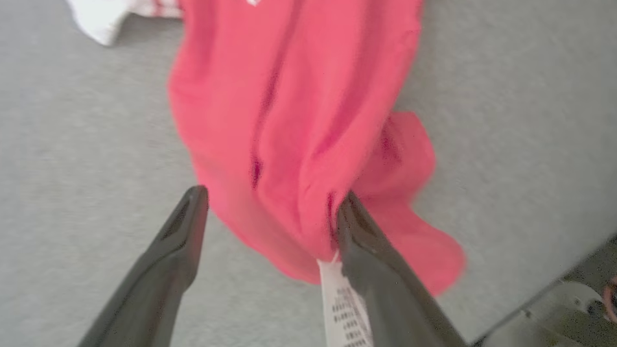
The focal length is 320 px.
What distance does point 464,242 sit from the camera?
0.21m

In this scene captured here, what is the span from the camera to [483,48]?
7.92 inches

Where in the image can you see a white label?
[347,310]

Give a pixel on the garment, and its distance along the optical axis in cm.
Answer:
(295, 83), 14.3 cm

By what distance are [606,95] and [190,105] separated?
10.04 inches

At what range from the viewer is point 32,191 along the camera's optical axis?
0.19 metres

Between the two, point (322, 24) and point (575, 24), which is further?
point (575, 24)

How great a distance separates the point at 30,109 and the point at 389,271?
251 mm

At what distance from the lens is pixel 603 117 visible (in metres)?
0.21

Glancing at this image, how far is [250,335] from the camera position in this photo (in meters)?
0.20

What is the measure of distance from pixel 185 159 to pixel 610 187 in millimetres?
271

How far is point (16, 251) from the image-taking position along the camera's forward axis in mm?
191

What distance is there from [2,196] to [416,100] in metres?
0.28

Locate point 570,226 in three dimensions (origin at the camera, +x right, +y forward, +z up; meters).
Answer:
(0.165, 0.215, -0.034)

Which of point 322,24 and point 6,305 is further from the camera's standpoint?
point 6,305

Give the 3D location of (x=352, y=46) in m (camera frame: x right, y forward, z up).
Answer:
(0.019, 0.140, 0.055)

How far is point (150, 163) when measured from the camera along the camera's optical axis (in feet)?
0.63

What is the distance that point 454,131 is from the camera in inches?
7.98
